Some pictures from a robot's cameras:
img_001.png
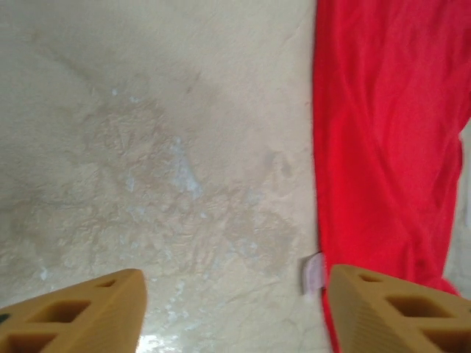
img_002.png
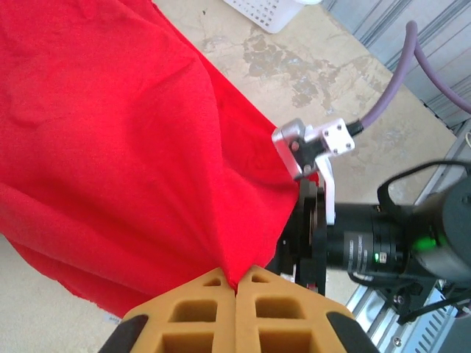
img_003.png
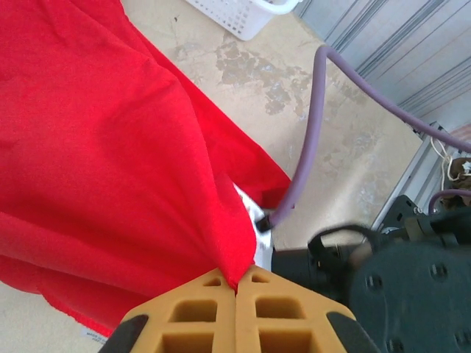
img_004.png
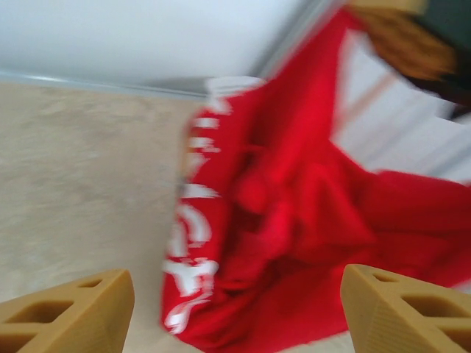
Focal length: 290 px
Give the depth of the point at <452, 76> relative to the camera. ~147 mm
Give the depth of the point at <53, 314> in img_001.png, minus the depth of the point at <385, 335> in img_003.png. -56 mm
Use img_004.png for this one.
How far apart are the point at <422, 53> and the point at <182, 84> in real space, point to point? ~711 mm
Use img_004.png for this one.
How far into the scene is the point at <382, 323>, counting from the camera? ~70 mm
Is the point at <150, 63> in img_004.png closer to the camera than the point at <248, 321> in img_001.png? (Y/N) N
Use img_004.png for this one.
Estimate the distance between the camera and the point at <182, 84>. ~791 mm
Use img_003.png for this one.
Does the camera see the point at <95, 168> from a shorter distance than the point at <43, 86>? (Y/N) Y
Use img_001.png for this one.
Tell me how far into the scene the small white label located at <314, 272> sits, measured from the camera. ~233 mm
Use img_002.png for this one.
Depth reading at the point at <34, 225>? ~197 mm
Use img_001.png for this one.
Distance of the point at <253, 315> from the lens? ~191 mm
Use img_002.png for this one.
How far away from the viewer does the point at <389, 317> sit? ~372 mm
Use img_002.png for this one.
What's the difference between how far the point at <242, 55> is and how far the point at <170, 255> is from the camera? ~257 mm
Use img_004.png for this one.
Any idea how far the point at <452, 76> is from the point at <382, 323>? ~140 mm
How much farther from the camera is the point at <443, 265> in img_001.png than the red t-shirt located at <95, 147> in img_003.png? 237 mm
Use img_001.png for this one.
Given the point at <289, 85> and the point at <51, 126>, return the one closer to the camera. the point at <51, 126>
